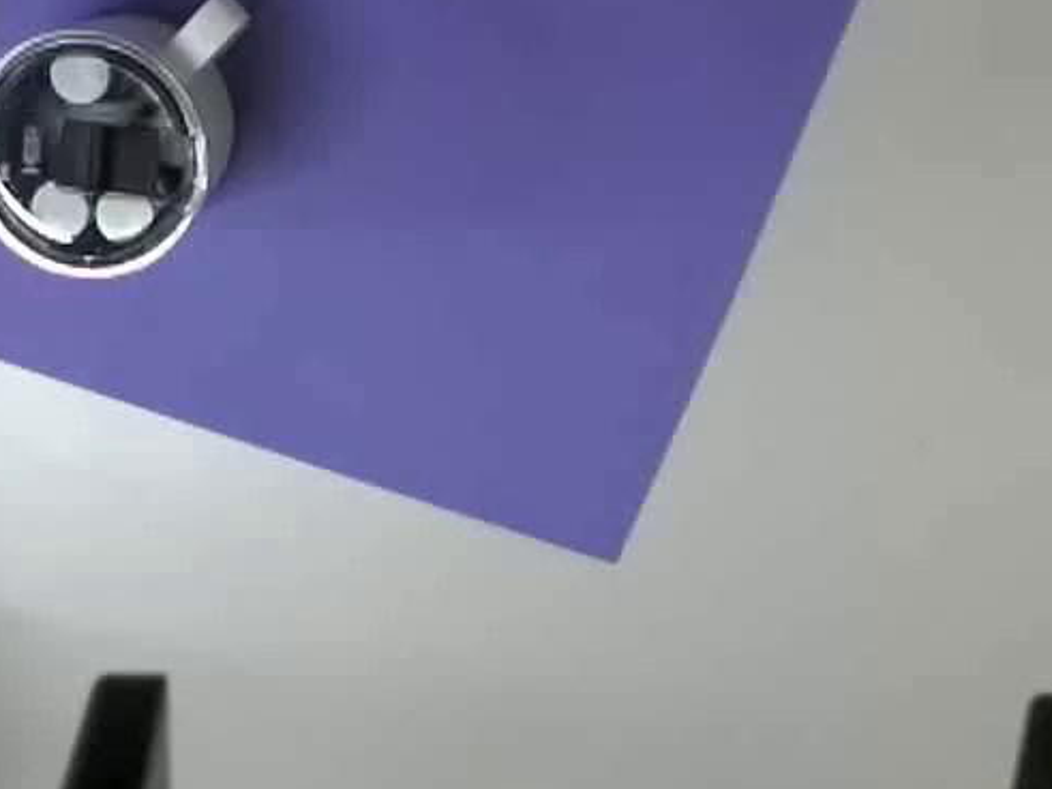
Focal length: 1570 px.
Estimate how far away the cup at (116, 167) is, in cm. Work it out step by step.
Real size: about 8.5 cm
Edge pixels: (84, 24), (139, 269)
Size in the image = sqrt((139 - 84)^2 + (269 - 24)^2) = 251 px
Distance = focal length * real size / size in the image = 1570 * 8.5 / 251 = 53.2 cm
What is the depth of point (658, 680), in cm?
72.5
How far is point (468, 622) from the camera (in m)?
0.719
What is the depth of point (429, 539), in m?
0.704
